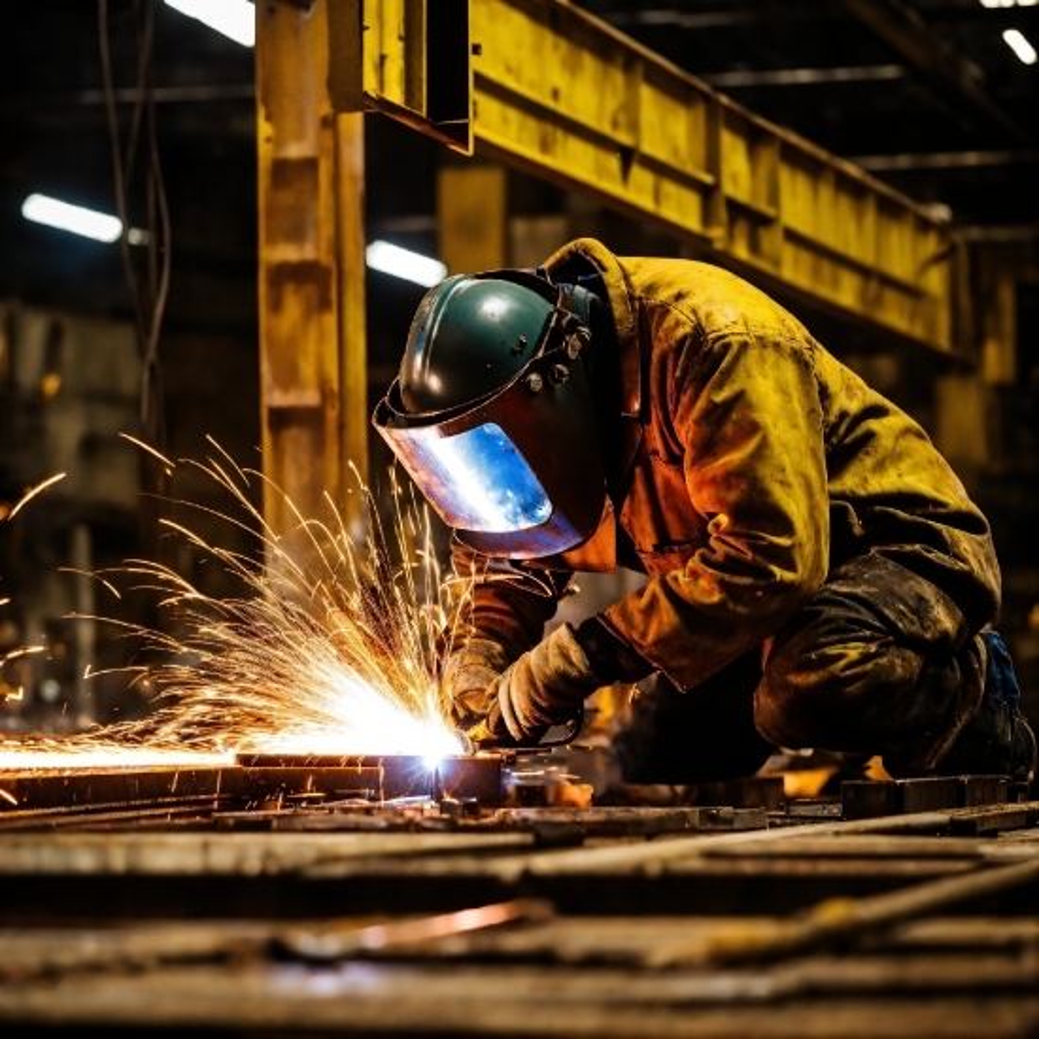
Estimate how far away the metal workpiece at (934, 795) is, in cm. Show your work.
Opposite edges: (841, 800), (1008, 790)
Actual size ≈ 30.5 cm
Size in pixels = √((1008 - 841)² + (800 - 790)²) = 167 px
Focal length ≈ 2010 px
Depth = focal length × actual size / size in pixels = 2010 × 30.5 / 167 = 367.1 cm
